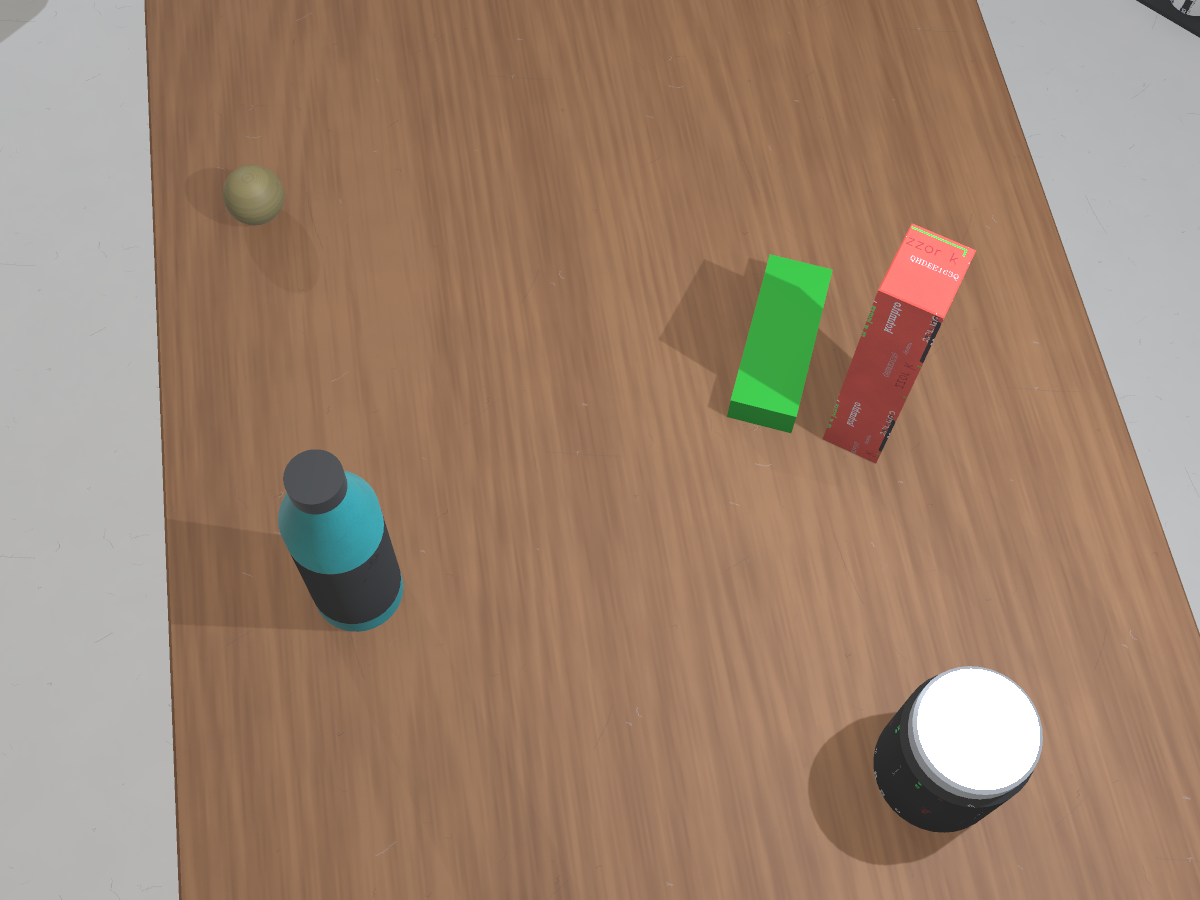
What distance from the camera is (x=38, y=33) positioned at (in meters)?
1.885

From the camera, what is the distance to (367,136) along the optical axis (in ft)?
3.291

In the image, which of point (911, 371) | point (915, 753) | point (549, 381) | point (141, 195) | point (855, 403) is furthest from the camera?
point (141, 195)

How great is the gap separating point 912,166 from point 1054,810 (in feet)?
1.463

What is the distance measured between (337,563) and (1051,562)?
434 millimetres

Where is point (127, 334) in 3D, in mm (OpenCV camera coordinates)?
(-560, -137, 1697)

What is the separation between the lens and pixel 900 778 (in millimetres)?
767

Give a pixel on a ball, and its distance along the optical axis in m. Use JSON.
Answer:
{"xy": [253, 195], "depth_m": 0.938}

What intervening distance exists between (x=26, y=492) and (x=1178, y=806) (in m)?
1.266

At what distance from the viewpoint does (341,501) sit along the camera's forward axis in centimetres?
71.9

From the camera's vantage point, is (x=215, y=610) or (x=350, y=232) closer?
(x=215, y=610)

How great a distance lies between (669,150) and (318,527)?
418 millimetres

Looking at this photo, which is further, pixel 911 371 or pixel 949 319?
pixel 949 319

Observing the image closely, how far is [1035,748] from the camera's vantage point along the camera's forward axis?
0.730 meters

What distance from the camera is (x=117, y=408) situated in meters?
1.656

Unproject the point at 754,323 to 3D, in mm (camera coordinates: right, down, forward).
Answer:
(99, -81, 918)

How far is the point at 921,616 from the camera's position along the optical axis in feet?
2.827

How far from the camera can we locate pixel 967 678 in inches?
29.34

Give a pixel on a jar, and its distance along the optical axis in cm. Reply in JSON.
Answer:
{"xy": [958, 749], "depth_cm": 72.9}
